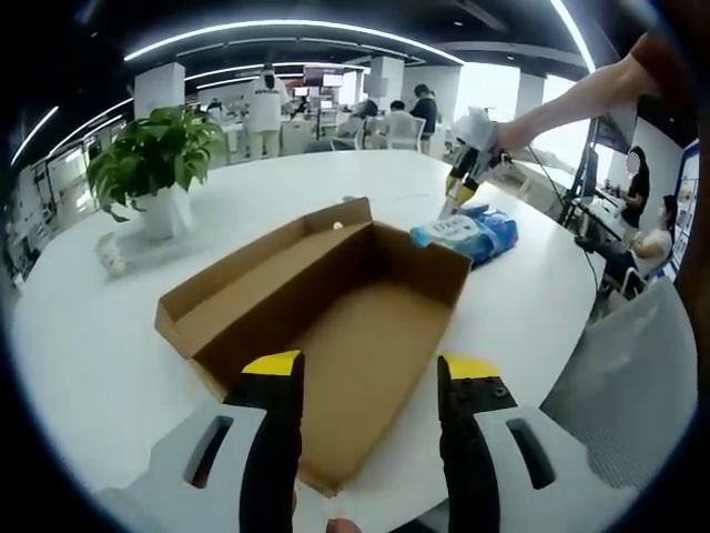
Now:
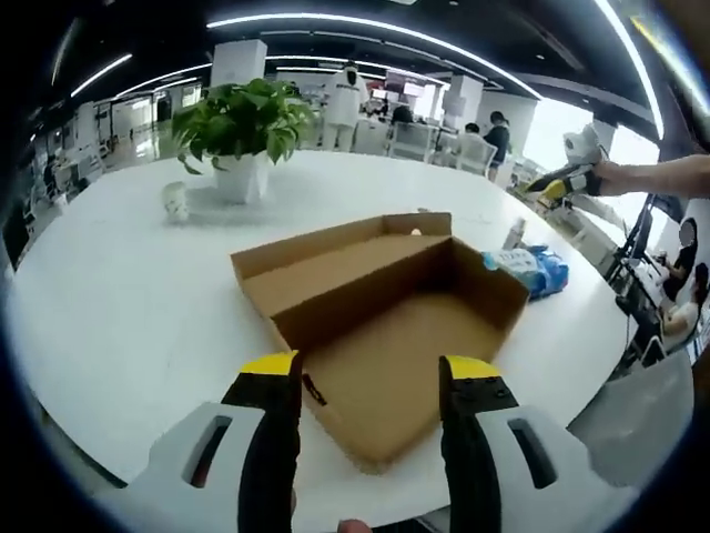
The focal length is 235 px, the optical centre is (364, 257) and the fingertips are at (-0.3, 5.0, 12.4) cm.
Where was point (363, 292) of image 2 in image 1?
[288, 302]
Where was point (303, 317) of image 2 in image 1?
[228, 345]
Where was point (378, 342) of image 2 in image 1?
[317, 350]
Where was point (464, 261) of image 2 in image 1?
[389, 244]
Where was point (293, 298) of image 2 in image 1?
[216, 328]
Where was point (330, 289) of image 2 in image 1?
[249, 308]
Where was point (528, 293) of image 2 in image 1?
[470, 260]
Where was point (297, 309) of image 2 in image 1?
[220, 338]
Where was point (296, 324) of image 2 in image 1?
[224, 354]
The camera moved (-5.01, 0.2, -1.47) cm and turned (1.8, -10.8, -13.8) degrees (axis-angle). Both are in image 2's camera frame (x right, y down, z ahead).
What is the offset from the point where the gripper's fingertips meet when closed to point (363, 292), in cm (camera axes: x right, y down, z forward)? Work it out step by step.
Match in image 1: (288, 302)
Lens distortion: too large to triangulate
Estimated depth: about 26.3 cm
Right of the camera = (x - centre x) * depth / focal length = (363 - 364) * 26.3 / 235 = -0.1 cm
Down from the camera = (y - centre y) * depth / focal length = (292 - 257) * 26.3 / 235 = 3.9 cm
From the fingertips = (right, down, depth) - fingertips = (-0.1, 3.9, 26.3) - (-0.3, 5.0, 12.4) = (0.2, -1.1, 13.9) cm
Between the fingers? no
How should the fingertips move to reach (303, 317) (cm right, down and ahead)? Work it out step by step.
Match in image 1: (228, 345)
Lens distortion: too large to triangulate
Estimated depth: about 21.5 cm
Right of the camera: about -5.9 cm
Down from the camera: about 5.7 cm
From the fingertips = (right, down, depth) - fingertips = (-5.9, 5.7, 21.5) - (-0.3, 5.0, 12.4) = (-5.6, 0.7, 9.1) cm
Between the fingers? no
